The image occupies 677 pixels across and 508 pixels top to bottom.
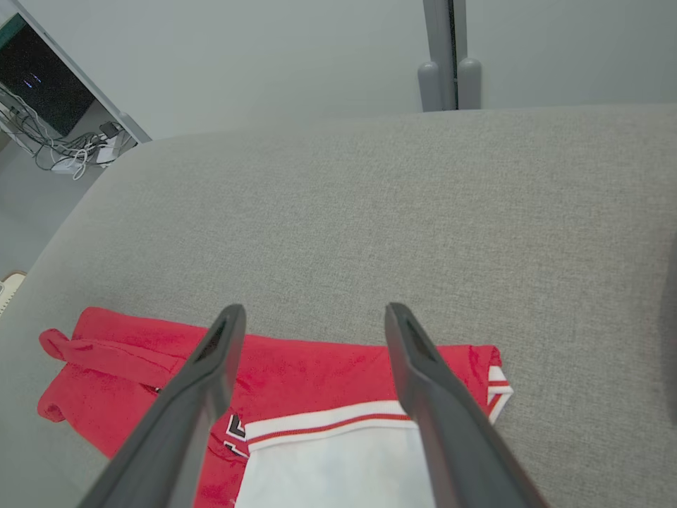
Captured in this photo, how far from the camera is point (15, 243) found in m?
1.552

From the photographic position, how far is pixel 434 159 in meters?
0.356

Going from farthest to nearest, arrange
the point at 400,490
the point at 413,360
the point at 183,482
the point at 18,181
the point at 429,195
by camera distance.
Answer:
1. the point at 18,181
2. the point at 429,195
3. the point at 400,490
4. the point at 413,360
5. the point at 183,482

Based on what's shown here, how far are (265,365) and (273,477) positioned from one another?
7.4cm

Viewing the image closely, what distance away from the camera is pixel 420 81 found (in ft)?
2.222

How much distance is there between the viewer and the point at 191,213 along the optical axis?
0.433 m

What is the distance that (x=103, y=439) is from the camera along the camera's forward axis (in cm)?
30.1

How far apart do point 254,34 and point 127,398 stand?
27.86 inches

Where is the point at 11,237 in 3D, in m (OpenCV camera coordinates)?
(-1.658, -0.084, 1.595)

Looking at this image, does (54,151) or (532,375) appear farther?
(54,151)

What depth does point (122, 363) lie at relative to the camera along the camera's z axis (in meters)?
0.313

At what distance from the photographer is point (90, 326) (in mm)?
362

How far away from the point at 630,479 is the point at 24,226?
2.240m

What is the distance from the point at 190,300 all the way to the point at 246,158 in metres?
0.213

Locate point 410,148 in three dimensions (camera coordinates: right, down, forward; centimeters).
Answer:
(7.6, -11.3, 38.0)

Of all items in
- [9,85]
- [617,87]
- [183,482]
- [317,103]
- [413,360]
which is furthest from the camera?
[9,85]

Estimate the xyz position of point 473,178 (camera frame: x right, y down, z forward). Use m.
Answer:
(0.122, -0.069, 0.327)

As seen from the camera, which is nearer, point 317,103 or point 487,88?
point 487,88

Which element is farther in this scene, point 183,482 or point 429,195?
point 429,195

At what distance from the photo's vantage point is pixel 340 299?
29.5 cm

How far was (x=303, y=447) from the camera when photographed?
224 millimetres

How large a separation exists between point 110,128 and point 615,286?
68.79 inches

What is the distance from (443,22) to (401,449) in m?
0.649
